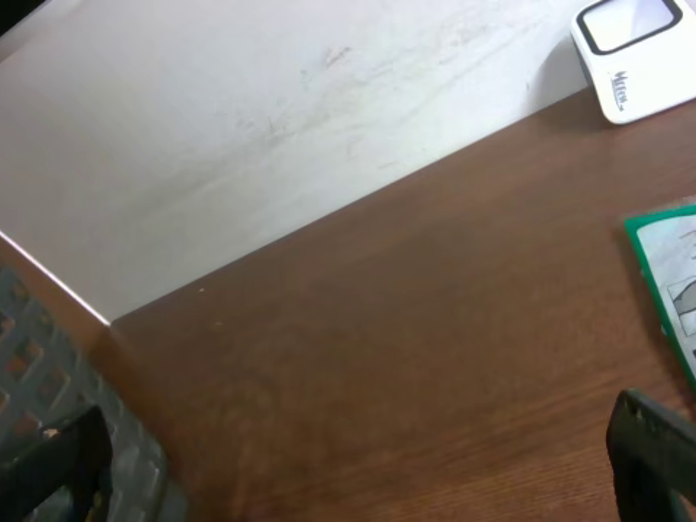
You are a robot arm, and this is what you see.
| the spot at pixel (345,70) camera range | 0.55 metres. |
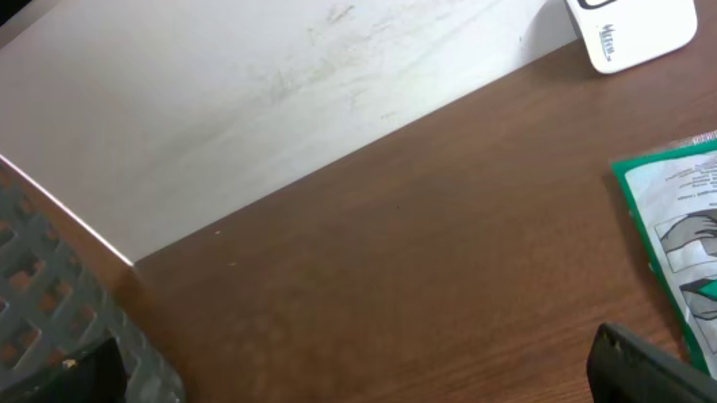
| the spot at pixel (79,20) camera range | 0.55 metres. |
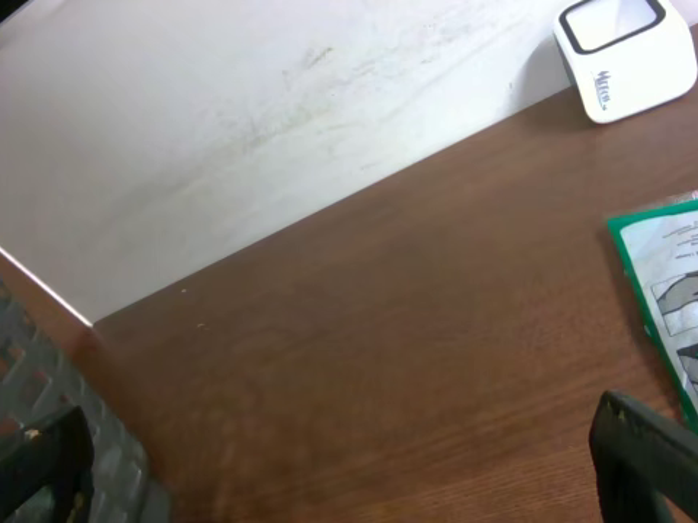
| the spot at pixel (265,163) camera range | 0.60 metres. |
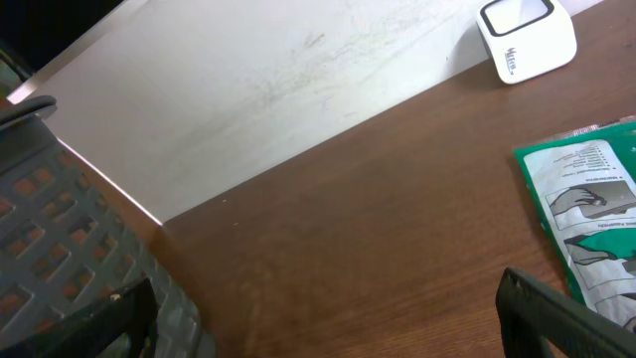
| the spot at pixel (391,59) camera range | 0.55 metres. |
